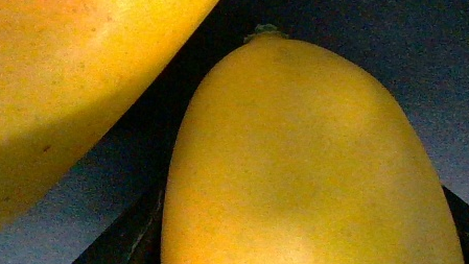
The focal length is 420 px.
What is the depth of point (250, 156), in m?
0.068
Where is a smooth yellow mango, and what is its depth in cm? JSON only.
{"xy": [310, 193], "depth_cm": 6.5}
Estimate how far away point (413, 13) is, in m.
0.117
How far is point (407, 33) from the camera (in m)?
0.117
